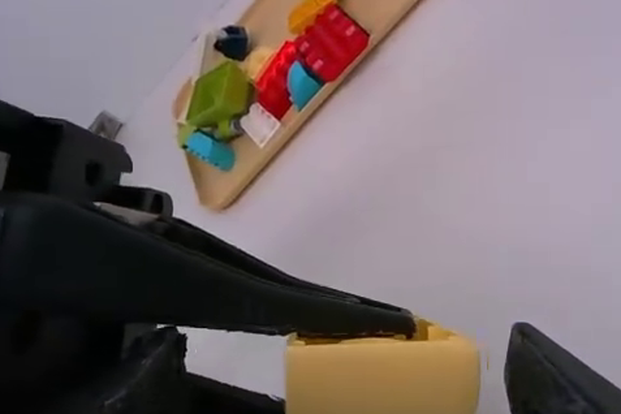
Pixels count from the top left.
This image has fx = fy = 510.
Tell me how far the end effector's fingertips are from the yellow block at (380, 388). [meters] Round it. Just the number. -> 0.01
